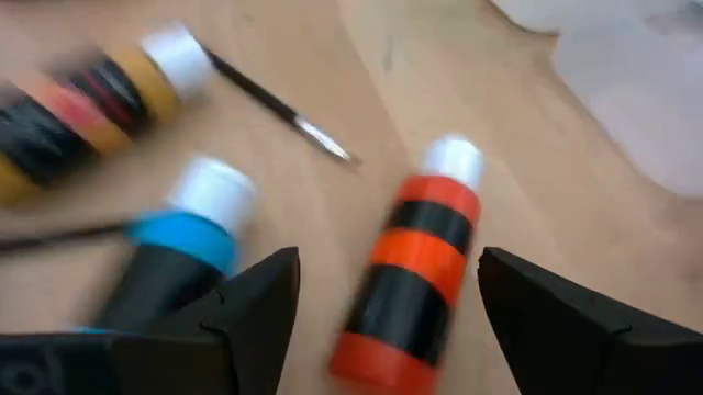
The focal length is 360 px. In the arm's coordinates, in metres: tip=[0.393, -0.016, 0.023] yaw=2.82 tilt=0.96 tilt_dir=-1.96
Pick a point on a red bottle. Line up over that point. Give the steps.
Red bottle: at (412, 273)
Going straight down, the gripper lands at: (383, 266)
Gap right in the picture ~ 0.009 m
Gap up in the picture ~ -0.003 m
Picture right, in the arm's axes = (cos(yaw), sin(yaw)) = (cos(2.82), sin(2.82)) = (-0.949, 0.316)
Picture up, in the arm's axes = (-sin(yaw), cos(yaw)) = (-0.316, -0.949)
Move = gap right * picture right + gap up * picture up = 0.009 * (-0.949, 0.316) + (-0.003) * (-0.316, -0.949) = (-0.008, 0.006) m
Goal = tip + move = (0.393, -0.016) + (-0.008, 0.006) = (0.385, -0.010) m
Distance to move = sqrt((-0.008)**2 + 0.006**2) = 0.010 m
Lined up to begin with (within 0.02 m)? 0.010 < 0.02, so yes
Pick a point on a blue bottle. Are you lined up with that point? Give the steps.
Blue bottle: at (188, 237)
Going straight down, the gripper lands at: (383, 266)
Gap right in the picture ~ -0.059 m
Gap up in the picture ~ 0.003 m
Picture right, in the arm's axes = (cos(yaw), sin(yaw)) = (cos(2.82), sin(2.82)) = (-0.949, 0.316)
Picture up, in the arm's axes = (-sin(yaw), cos(yaw)) = (-0.316, -0.949)
Move = gap right * picture right + gap up * picture up = -0.059 * (-0.949, 0.316) + 0.003 * (-0.316, -0.949) = (0.055, -0.021) m
Goal = tip + move = (0.393, -0.016) + (0.055, -0.021) = (0.448, -0.037) m
Distance to move = sqrt(0.055**2 + (-0.021)**2) = 0.059 m
Lined up (within 0.02 m)? 0.059 >= 0.02, so no
